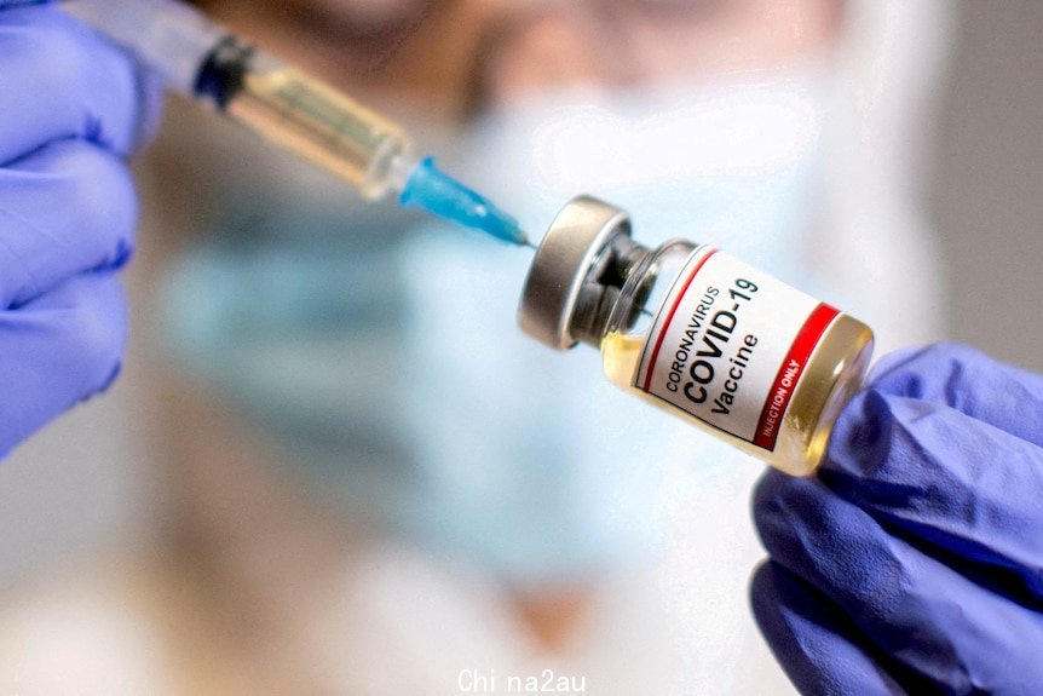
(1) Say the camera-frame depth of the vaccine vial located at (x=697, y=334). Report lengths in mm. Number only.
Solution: 179
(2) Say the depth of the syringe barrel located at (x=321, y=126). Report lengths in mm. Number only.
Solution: 221
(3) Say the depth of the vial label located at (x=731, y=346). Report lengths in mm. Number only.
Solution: 178
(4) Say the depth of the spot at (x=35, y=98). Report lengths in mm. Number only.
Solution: 213
